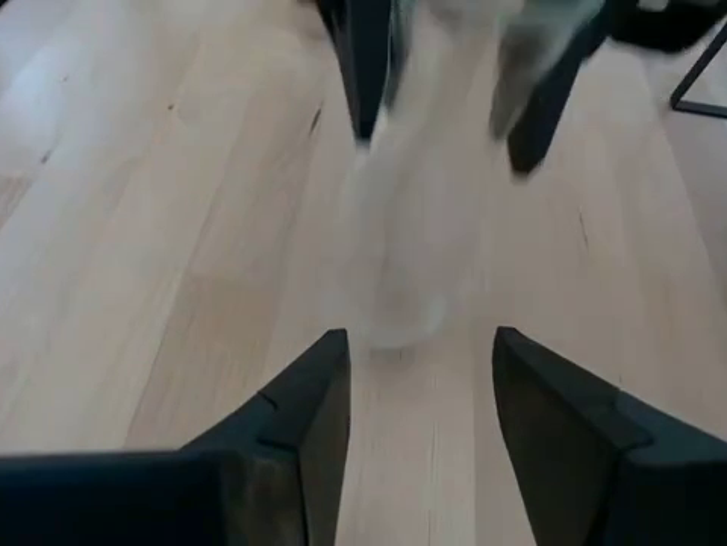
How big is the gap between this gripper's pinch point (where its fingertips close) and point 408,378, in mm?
115

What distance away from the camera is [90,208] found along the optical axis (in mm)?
253

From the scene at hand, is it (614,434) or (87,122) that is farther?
(87,122)

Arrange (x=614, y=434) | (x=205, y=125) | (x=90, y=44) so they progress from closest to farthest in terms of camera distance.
(x=614, y=434) → (x=205, y=125) → (x=90, y=44)

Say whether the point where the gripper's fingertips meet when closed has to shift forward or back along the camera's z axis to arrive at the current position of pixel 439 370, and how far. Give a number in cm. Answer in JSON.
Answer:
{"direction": "forward", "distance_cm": 11.5}

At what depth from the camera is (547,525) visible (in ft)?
0.261

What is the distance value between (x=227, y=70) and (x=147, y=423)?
23.4 cm

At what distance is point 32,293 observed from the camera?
8.80 inches

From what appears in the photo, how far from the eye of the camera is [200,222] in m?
0.256

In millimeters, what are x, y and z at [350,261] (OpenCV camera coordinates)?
(-6, -6, 252)

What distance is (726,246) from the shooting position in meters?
0.286

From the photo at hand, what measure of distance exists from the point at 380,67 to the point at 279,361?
138 mm

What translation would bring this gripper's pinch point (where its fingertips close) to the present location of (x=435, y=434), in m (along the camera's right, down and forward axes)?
(0.019, 0.050, 0.099)

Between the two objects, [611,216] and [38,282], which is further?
[611,216]

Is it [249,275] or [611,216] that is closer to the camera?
[249,275]

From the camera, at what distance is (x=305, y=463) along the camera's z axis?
6.1cm

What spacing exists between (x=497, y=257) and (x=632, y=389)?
9.0cm

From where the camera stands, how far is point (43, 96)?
0.967 feet

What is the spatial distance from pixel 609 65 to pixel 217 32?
0.978ft

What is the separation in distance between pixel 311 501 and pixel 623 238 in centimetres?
27.0

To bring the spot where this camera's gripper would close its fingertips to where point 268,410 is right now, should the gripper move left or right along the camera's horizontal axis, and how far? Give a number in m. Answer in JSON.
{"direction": "left", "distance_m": 0.025}

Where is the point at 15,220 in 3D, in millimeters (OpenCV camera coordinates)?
(-173, -26, 244)

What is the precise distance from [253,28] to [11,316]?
25.3 centimetres

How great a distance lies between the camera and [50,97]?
0.295 m

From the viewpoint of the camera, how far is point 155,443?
0.636 feet

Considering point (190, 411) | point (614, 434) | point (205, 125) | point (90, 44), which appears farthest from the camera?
point (90, 44)

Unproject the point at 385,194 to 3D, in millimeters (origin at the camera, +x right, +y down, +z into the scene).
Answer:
(13, -44, 280)
